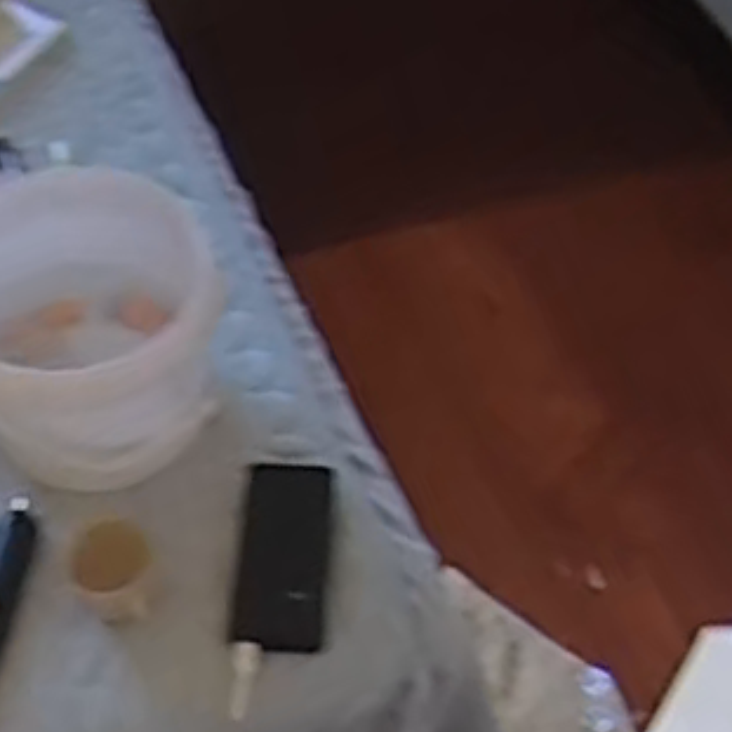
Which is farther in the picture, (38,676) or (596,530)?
(596,530)

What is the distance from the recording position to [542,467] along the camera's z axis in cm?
154.5

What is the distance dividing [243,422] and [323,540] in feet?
0.372

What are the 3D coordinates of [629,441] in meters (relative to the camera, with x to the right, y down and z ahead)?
(0.293, 0.086, 1.536)

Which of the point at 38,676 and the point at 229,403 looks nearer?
the point at 38,676

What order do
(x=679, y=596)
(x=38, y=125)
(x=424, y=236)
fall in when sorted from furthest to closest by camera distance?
(x=424, y=236)
(x=679, y=596)
(x=38, y=125)

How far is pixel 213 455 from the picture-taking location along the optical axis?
985 millimetres

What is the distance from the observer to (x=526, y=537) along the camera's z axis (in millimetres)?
1533

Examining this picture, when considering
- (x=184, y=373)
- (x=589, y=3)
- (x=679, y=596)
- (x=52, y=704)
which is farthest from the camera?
(x=589, y=3)

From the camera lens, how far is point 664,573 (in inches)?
58.34

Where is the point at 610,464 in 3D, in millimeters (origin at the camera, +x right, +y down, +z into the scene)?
(272, 112, 1531)

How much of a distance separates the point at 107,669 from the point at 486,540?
0.755 metres

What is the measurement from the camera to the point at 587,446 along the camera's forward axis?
5.053 ft

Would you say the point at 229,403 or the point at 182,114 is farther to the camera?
the point at 182,114

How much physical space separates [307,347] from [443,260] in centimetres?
56.5

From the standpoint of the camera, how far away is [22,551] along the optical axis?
927mm

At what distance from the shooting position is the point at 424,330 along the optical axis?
162.1 cm

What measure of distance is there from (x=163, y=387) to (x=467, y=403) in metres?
0.688

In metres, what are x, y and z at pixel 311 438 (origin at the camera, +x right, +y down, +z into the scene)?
(-0.041, 0.056, 1.027)

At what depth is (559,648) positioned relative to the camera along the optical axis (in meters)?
1.463

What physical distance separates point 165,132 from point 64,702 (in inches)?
21.77

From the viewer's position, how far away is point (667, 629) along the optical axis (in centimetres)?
146.3

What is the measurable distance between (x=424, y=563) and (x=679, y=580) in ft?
1.916
